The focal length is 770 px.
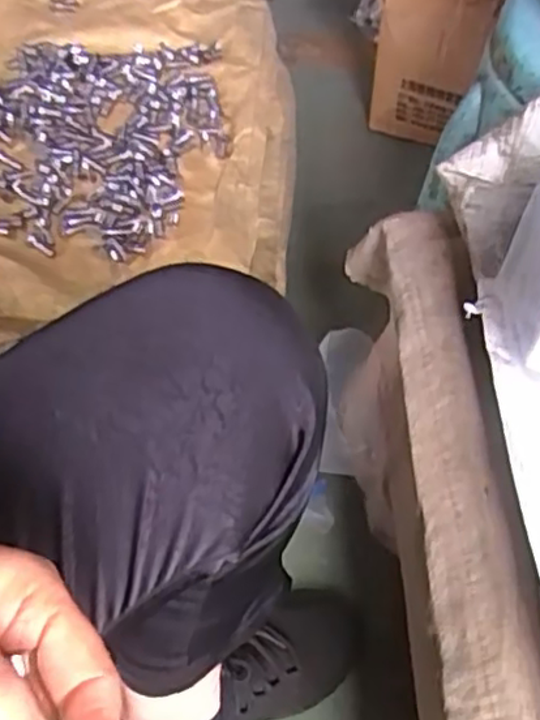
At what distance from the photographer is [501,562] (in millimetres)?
386

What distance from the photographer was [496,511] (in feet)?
1.33

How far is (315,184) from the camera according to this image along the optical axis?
1.18 metres

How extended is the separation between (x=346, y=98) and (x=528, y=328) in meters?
0.90

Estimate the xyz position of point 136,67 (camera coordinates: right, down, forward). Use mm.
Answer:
(-195, -424, 1268)

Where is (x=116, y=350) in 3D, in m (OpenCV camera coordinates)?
(-0.065, -0.002, 0.341)

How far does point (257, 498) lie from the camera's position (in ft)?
1.17

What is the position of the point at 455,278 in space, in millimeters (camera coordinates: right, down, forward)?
(125, -51, 523)

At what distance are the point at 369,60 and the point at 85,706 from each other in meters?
1.23

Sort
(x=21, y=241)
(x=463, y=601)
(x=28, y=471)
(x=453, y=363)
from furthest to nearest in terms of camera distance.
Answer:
1. (x=21, y=241)
2. (x=453, y=363)
3. (x=463, y=601)
4. (x=28, y=471)

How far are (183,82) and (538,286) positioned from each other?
0.95 metres

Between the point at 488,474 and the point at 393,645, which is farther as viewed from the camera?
the point at 393,645

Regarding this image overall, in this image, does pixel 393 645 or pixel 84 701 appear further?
pixel 393 645

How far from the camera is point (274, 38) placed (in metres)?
1.32

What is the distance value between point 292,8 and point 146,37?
295 mm

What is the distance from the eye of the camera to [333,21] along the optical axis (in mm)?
1390

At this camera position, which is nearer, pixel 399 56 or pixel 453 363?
pixel 453 363

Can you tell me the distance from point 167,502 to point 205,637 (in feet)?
0.47

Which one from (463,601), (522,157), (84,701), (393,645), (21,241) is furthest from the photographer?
(21,241)

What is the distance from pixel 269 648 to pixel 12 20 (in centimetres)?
112.1

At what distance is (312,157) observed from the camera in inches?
47.61

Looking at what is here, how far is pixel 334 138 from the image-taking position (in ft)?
4.00

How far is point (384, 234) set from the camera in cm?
58.3
